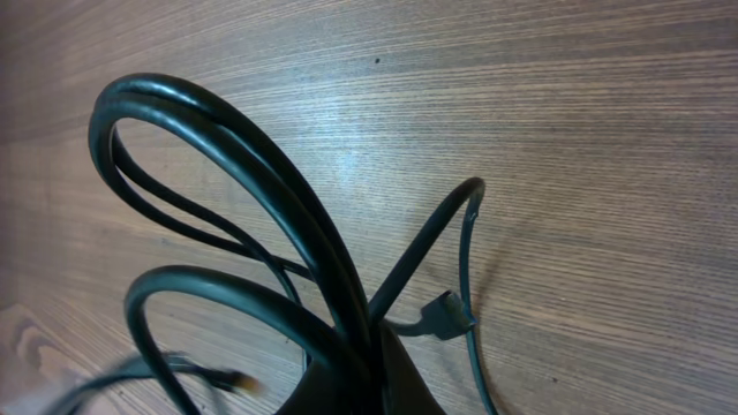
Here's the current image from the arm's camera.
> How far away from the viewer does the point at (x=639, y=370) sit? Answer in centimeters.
About 19.2 centimeters from the camera.
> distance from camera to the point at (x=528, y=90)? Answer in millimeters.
Somewhere near 213 millimeters.
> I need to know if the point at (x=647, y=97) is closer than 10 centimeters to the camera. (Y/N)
N
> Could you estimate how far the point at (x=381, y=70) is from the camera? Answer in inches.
Approximately 10.3 inches.
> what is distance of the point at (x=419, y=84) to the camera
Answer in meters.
Looks like 0.247 meters.
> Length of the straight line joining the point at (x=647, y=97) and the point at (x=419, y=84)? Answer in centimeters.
Around 12.5 centimeters.
